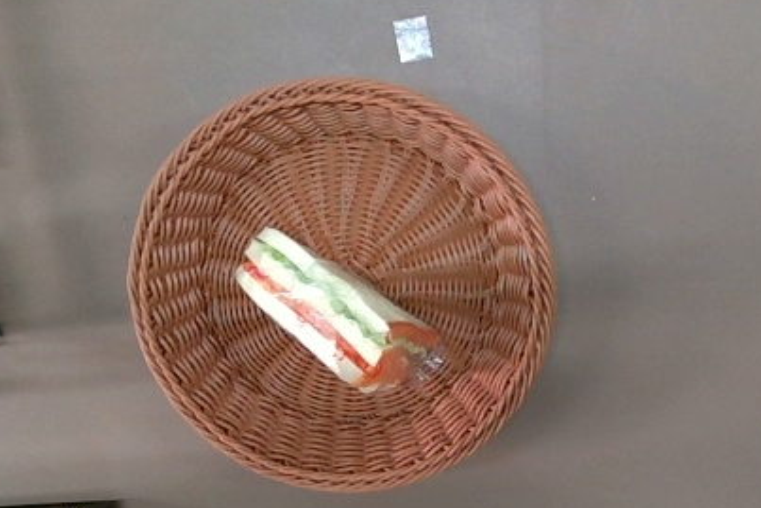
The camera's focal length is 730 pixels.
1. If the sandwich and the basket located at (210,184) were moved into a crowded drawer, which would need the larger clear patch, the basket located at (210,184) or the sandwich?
the basket
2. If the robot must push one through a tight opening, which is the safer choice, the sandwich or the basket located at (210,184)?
the sandwich
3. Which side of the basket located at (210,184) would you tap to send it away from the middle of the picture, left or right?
right
